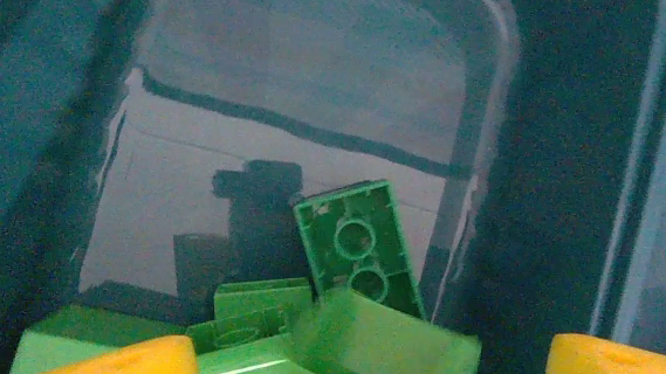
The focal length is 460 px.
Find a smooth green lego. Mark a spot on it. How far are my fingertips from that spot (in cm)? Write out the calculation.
Where the fingertips would meet: pixel (371, 359), depth ≈ 9.3 cm
Smooth green lego: pixel (349, 226), depth ≈ 14.8 cm
Forward = object depth − fingertip depth = 14.8 − 9.3 = 5.5 cm
Right of the fingertips ≈ -0.7 cm
Down from the fingertips ≈ -2.2 cm
Straight-line distance = √(forward² + right² + down²) = √(5.5² + (-0.7)² + (-2.2)²) = 6.0 cm
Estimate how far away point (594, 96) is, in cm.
14.1
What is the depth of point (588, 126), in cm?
14.0
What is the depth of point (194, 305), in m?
0.158
